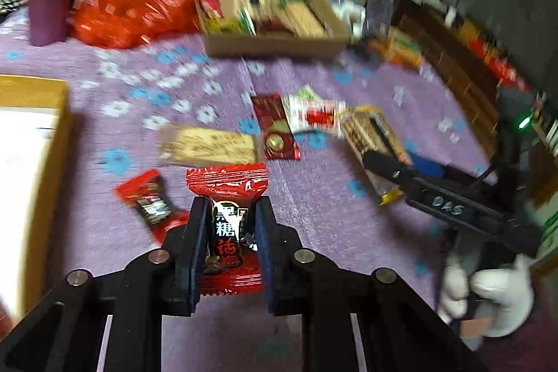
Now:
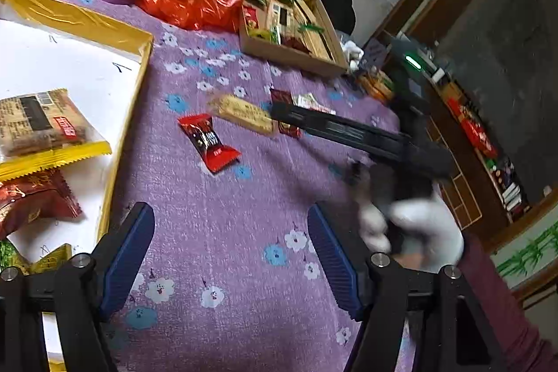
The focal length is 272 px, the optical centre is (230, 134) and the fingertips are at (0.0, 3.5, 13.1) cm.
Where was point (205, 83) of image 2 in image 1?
[155, 117]
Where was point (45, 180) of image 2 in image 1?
out of view
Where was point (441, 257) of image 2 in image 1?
[507, 320]
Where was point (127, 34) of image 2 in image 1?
[40, 89]
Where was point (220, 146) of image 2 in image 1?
[176, 215]
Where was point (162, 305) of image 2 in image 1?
out of view
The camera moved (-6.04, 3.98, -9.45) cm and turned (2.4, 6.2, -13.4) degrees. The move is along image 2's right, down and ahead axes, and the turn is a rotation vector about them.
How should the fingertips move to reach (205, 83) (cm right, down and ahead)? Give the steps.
Match in image 1: (155, 117)
Lens distortion: small
Corrected for the turn = (155, 117) rotated by (-2.4, -6.2, 13.4) degrees = (128, 107)
Disparity in x = 128 − 205 = -77 px
Pixels from centre = 128 − 230 = -102 px
Depth = (focal length × move right − pixels from centre × move ahead) / disparity = (272 × (-6.04) − (-102) × (-9.45)) / (-77) = (-1642.88 − 963.9) / (-77) = -2606.78 / (-77) = 33.9 cm
Right of the camera ≈ -3.2 cm
Down from the camera ≈ -6.5 cm
From the fingertips = (right, down, depth) − fingertips = (-3.2, -6.5, 33.9) − (0.0, 3.5, 13.1) = (-3.2, -10.0, 20.8) cm
Would closing now pinch that exact spot? no
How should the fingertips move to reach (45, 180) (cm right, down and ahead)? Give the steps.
Match in image 1: out of view, so can't triangulate
Estimated depth ≈ 14.4 cm
Right of the camera ≈ -11.9 cm
Down from the camera ≈ 2.9 cm
From the fingertips = (right, down, depth) − fingertips = (-11.9, 2.9, 14.4) − (0.0, 3.5, 13.1) = (-11.9, -0.6, 1.3) cm
Would closing now pinch that exact spot? no
